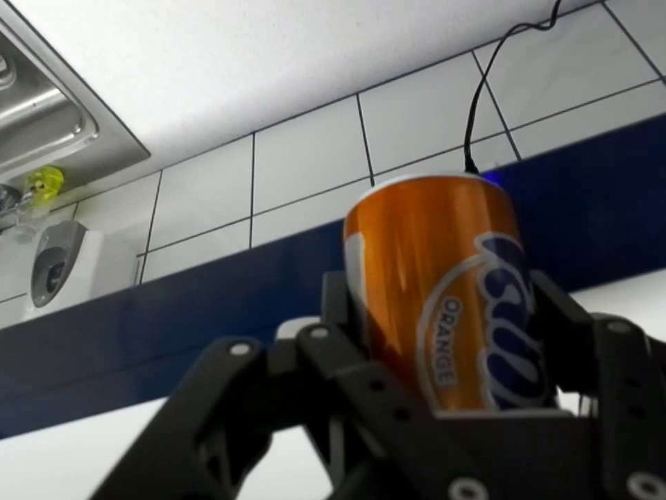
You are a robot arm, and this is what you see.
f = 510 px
In terms of distance to the camera, between point column 306, row 119 and point column 411, row 356 the larger belongs to point column 306, row 119.
Out of point column 78, row 291 and the orange can seen at column 428, row 243, the one further from the camera is point column 78, row 291.
Point column 322, row 344 is at a depth of 11.8 centimetres.
